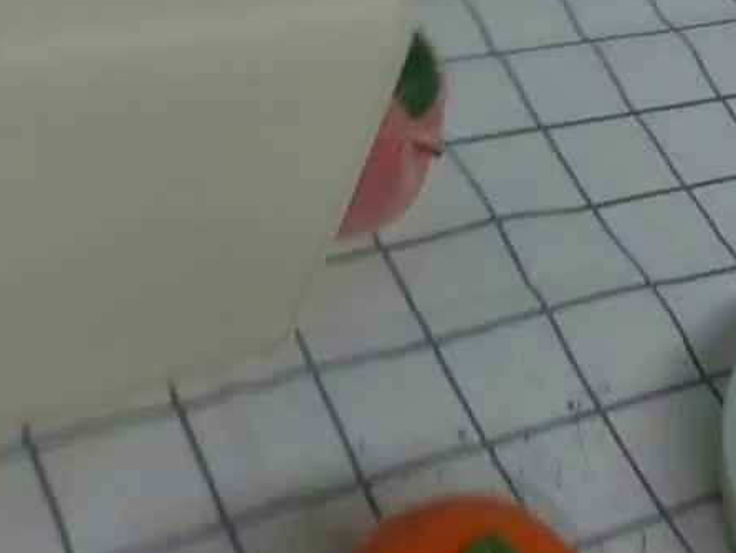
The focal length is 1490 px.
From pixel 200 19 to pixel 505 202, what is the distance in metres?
0.28

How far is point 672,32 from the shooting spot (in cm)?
70.4

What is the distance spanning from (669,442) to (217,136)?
24.9 centimetres

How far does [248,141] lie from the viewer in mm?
363

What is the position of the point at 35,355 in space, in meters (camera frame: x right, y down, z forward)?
(-0.088, 0.021, 0.395)

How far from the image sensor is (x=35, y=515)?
1.417 feet

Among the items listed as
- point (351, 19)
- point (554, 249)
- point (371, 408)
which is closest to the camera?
point (351, 19)

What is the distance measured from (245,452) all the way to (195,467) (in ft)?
0.06

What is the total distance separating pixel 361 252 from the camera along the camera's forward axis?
54.2cm

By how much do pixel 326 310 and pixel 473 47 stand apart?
0.582ft

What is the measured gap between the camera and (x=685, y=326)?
58.2 centimetres

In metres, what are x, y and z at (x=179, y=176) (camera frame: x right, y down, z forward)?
(-0.046, -0.024, 0.361)

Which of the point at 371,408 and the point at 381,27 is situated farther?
the point at 371,408

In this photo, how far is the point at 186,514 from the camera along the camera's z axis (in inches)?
17.72

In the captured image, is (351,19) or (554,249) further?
(554,249)

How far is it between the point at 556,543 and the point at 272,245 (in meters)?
0.11

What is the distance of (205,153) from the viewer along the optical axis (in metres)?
0.36

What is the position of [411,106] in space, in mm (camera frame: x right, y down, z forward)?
(14, -57, 497)

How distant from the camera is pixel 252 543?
45.3cm

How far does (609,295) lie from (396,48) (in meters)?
0.24

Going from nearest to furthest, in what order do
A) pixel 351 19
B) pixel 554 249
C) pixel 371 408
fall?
pixel 351 19
pixel 371 408
pixel 554 249

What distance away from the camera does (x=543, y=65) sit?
65.3 cm
